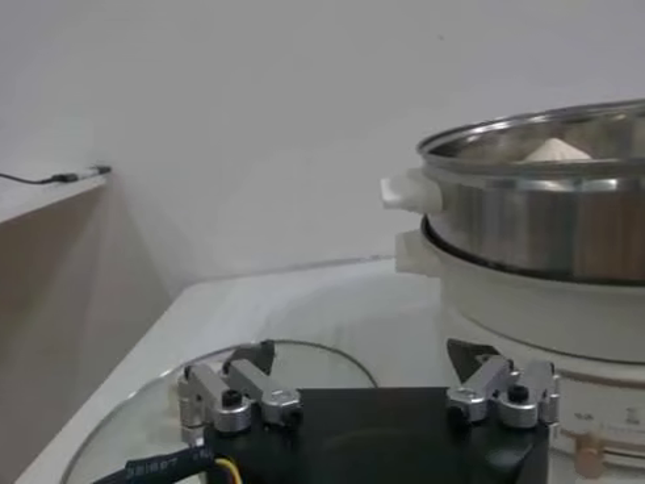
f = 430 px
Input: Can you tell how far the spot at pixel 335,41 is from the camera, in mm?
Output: Roughly 618 mm.
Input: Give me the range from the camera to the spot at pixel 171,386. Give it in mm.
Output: Roughly 484 mm.
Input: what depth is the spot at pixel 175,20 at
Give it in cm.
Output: Roughly 63 cm.
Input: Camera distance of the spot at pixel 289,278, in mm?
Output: Roughly 716 mm.
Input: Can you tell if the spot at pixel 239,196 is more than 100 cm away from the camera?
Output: No.
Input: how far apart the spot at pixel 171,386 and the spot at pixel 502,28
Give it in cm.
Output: Roughly 63 cm.
